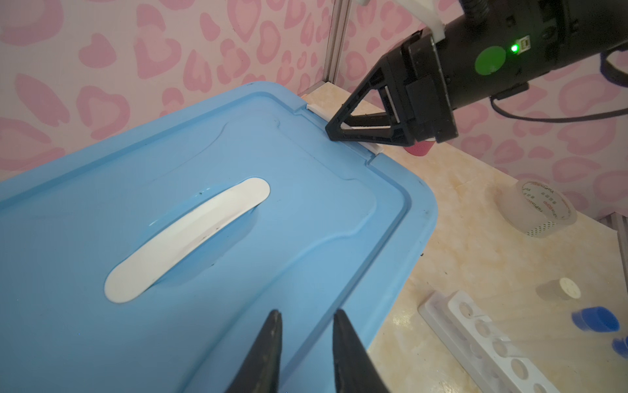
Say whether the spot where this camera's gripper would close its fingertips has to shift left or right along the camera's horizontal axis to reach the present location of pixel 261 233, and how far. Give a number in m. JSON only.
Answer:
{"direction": "left", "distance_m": 0.030}

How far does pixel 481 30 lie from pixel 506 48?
0.059 feet

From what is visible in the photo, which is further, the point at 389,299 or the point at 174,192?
the point at 174,192

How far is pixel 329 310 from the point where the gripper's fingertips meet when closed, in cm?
4.4

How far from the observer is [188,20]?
1.040ft

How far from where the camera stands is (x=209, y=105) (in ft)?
0.72

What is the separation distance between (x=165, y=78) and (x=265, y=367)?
0.40 meters

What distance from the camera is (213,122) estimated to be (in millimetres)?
214

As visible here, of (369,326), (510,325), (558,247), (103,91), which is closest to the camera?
(369,326)

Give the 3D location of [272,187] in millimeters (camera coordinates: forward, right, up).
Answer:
(180, -27, 6)

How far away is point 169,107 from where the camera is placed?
0.36 metres

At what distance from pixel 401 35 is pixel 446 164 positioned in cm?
30.9

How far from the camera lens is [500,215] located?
0.42 m

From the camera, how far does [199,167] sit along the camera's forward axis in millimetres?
182

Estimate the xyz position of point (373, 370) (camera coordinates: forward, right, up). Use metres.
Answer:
(0.062, 0.019, -0.046)

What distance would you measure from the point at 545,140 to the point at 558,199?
5.59 inches

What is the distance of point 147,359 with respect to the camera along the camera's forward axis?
110mm

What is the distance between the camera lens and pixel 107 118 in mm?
299

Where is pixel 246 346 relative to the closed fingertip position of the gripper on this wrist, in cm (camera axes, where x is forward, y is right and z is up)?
(2.5, -3.1, -2.5)

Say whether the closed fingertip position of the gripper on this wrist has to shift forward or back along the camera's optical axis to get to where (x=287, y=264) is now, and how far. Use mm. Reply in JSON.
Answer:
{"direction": "forward", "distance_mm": 51}

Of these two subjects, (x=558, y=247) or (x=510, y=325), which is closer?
(x=510, y=325)

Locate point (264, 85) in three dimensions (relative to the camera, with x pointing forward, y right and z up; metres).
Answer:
(0.253, -0.048, 0.118)

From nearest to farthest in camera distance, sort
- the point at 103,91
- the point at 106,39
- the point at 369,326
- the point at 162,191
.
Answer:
the point at 369,326
the point at 162,191
the point at 106,39
the point at 103,91

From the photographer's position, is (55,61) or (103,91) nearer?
(55,61)

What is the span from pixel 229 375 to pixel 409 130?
0.18m

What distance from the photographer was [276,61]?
491 millimetres

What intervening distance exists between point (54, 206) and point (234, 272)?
0.13 meters
